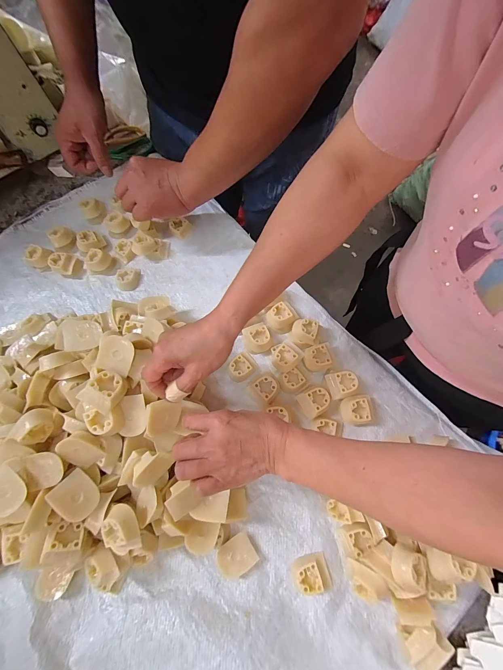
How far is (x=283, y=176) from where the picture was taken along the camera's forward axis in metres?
0.53

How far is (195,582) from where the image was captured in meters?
0.36

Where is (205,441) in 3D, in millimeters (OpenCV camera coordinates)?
(-45, 104, 278)

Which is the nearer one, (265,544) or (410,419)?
(265,544)

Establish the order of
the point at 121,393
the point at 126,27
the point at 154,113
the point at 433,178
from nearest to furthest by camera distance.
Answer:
the point at 433,178 < the point at 121,393 < the point at 126,27 < the point at 154,113

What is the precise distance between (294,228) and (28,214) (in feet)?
1.94

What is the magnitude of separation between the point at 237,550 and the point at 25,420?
0.30 meters

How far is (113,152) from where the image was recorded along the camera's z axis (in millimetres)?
591

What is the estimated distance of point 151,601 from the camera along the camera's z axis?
0.35 meters

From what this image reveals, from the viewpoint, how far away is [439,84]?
0.18 metres

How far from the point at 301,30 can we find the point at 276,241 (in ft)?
0.51

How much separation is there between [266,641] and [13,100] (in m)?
0.87

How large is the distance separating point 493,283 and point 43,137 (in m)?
0.72

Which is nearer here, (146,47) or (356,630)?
(356,630)

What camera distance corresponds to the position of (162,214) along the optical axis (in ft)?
1.43

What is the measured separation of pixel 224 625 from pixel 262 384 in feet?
0.94

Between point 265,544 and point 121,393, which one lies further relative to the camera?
point 265,544

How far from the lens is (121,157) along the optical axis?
597 mm

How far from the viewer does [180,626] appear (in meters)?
0.33

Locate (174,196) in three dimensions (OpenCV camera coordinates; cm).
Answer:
(-11.4, -20.5, 42.1)

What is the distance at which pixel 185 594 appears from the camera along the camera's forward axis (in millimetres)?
353

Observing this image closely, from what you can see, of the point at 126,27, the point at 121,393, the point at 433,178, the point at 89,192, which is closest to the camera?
the point at 433,178

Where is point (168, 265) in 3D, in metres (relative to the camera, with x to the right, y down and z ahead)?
(-0.152, -0.128, 0.522)
